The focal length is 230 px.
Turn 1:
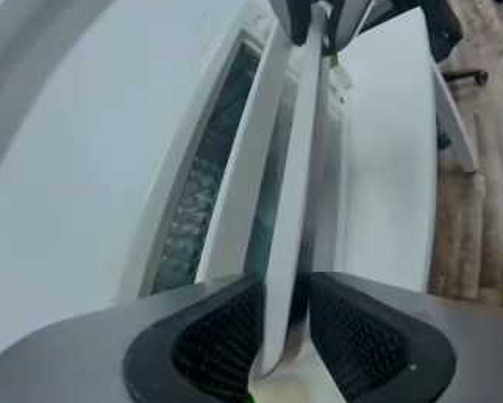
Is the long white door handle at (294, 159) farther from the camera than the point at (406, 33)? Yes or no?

No

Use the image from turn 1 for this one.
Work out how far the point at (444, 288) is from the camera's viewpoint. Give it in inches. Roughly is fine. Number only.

28

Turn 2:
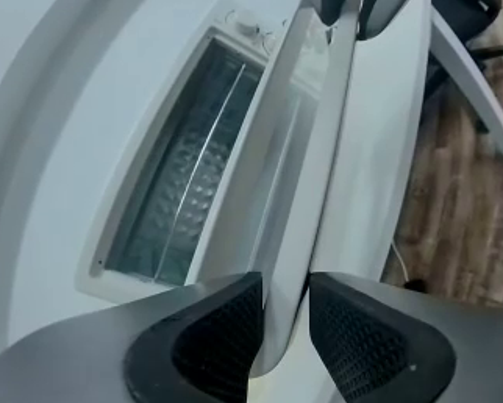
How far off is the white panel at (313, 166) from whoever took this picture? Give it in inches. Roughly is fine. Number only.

5

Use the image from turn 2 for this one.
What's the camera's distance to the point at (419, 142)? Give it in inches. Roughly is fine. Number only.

37

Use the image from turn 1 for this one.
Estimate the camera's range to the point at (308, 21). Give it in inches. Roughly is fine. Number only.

6

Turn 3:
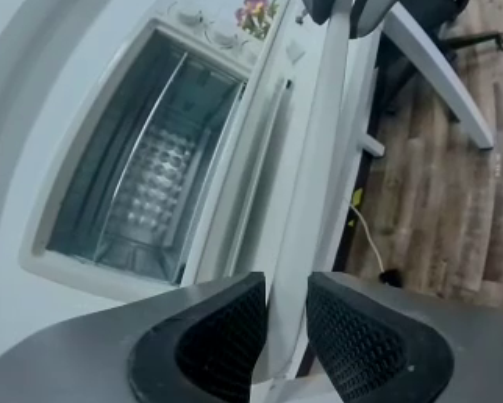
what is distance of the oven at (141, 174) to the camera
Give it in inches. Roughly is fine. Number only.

19

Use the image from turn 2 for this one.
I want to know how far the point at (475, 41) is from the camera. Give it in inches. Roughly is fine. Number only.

26

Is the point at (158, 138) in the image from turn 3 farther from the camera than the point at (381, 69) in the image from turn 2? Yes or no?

Yes

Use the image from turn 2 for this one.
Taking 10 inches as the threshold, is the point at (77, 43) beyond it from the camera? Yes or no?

Yes

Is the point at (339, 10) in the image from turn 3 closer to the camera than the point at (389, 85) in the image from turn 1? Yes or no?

Yes

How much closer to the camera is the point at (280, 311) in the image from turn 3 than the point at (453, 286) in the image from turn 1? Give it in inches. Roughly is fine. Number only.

23

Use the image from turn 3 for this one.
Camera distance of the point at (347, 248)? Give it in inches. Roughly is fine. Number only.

42

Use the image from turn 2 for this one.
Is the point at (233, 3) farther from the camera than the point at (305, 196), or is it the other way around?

point at (233, 3)

